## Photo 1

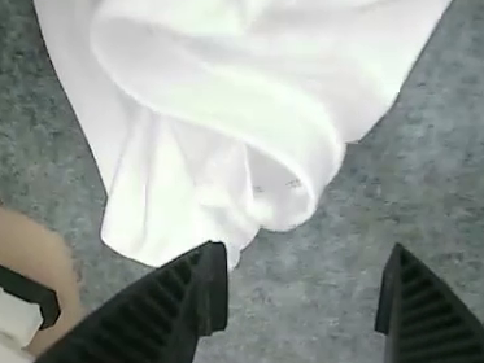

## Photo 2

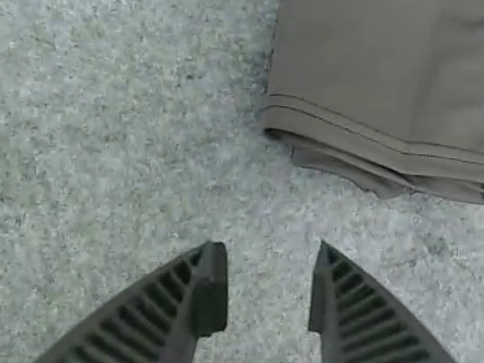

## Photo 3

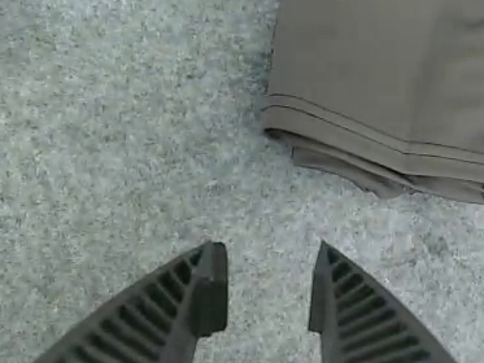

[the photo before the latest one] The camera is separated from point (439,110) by 12.7 inches.
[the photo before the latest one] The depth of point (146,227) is 11.6 inches.
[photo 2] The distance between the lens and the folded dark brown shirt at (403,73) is 12.8 inches.
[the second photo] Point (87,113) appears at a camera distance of 11.6 inches.
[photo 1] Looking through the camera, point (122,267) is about 9.1 inches away.
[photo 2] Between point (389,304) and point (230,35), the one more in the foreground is point (389,304).
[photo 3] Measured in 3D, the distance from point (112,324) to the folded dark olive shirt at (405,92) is 10.1 inches.
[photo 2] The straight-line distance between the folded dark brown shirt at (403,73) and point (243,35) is 3.7 inches.
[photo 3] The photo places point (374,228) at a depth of 12.9 inches.
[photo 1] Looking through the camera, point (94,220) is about 8.7 inches away.
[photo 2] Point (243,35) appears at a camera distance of 12.7 inches.
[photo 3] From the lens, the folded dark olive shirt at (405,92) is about 12.7 inches away.
